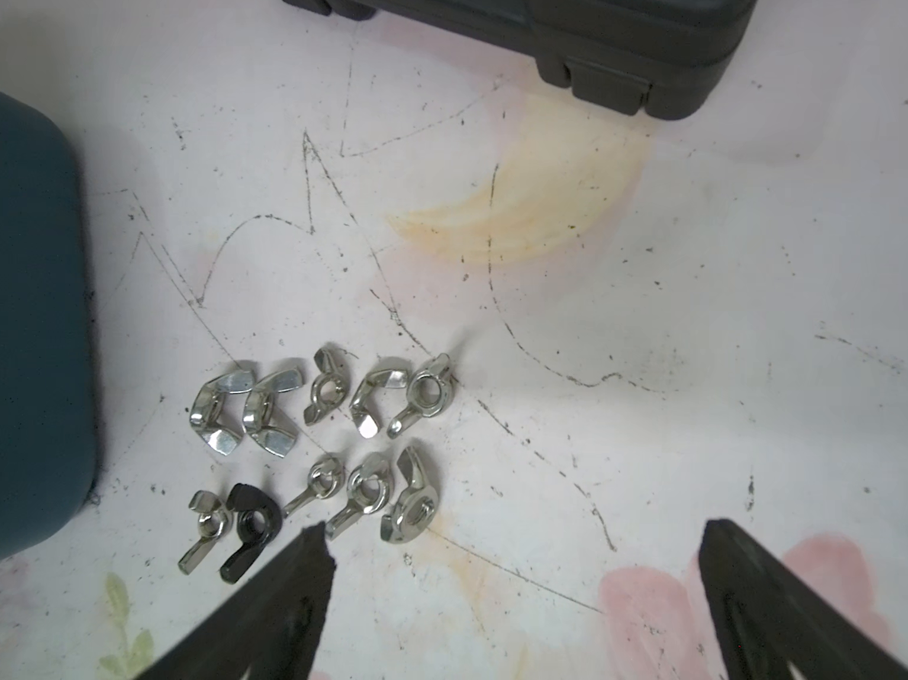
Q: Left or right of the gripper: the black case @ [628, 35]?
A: Right.
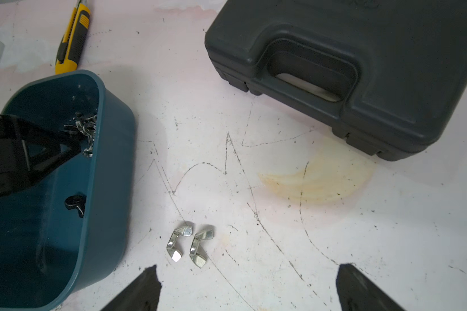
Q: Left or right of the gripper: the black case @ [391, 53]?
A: Right.
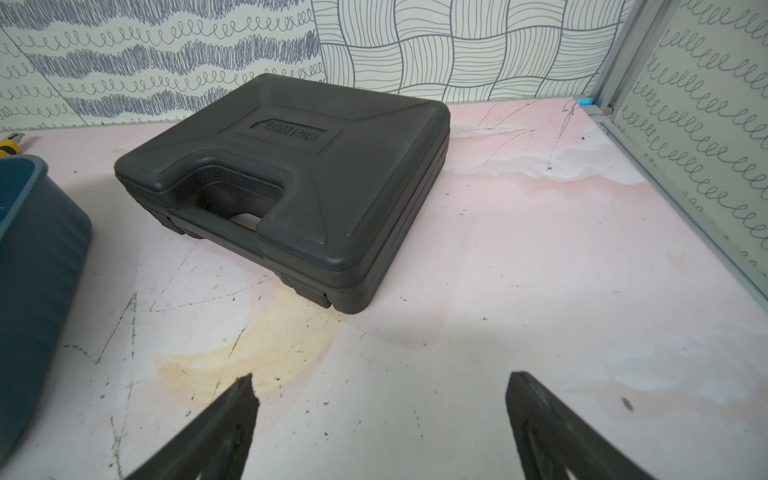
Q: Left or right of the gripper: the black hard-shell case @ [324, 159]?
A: Left.
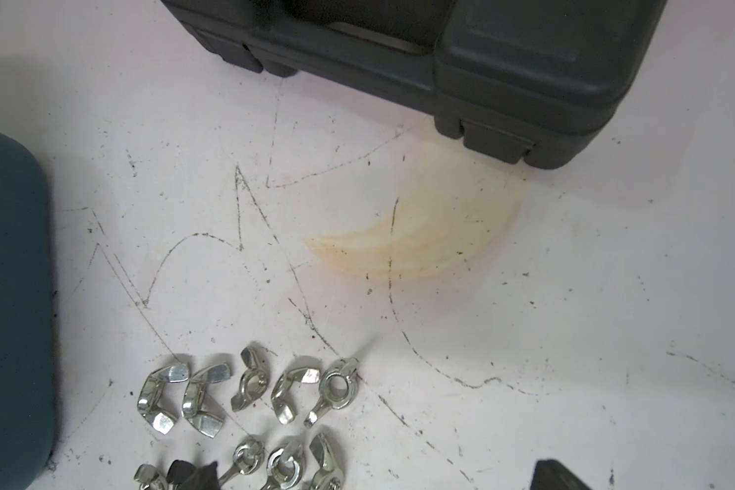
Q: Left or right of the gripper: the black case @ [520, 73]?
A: Right.
